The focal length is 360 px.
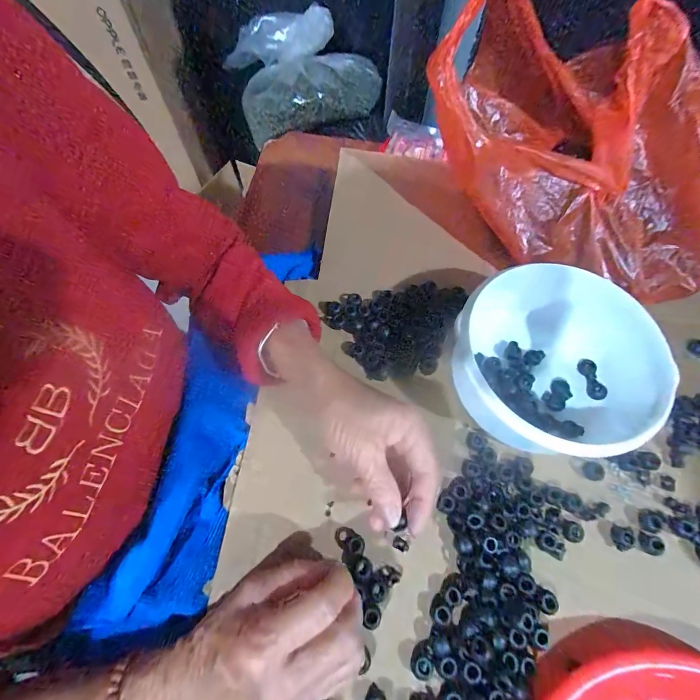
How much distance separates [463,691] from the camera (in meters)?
0.24

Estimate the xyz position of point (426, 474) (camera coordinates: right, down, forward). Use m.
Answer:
(0.055, 0.089, 0.259)

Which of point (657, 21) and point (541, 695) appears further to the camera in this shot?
point (657, 21)

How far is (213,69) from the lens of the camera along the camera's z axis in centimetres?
85.5

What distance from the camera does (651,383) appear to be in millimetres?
302

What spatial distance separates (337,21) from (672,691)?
104.5cm

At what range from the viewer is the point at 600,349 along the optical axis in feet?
1.11

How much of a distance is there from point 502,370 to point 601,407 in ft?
0.30

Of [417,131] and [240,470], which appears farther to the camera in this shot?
[417,131]

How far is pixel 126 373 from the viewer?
246mm

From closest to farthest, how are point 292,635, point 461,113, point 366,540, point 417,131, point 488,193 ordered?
1. point 292,635
2. point 366,540
3. point 461,113
4. point 488,193
5. point 417,131

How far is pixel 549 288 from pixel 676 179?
165 millimetres

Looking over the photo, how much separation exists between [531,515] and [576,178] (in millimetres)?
303

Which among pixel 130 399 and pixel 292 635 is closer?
pixel 292 635

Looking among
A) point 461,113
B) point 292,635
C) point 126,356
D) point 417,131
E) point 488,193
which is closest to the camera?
point 292,635

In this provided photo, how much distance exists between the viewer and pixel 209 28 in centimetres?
78.8

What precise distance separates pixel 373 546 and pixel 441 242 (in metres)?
0.38

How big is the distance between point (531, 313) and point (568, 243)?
0.248ft

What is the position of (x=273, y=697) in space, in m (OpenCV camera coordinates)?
(-0.041, 0.186, 0.195)

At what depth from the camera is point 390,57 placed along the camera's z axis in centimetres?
76.6

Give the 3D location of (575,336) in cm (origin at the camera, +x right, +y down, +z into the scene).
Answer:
(21.9, -1.3, 35.4)

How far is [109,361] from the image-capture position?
23.1cm

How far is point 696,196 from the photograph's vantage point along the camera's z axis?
34.3 cm
